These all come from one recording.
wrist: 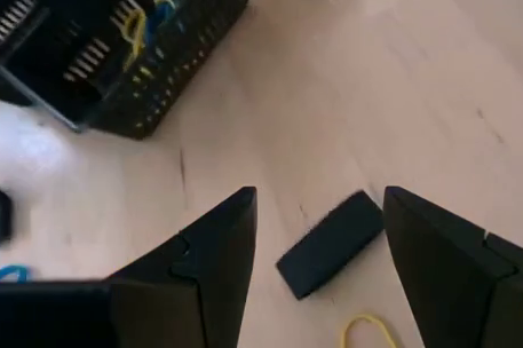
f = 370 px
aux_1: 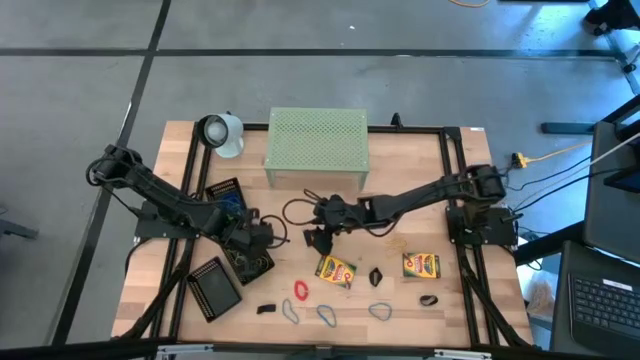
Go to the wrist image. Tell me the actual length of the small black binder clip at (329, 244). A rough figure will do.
Around 5 cm.

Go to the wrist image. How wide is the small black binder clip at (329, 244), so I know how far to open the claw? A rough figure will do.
Around 2 cm.

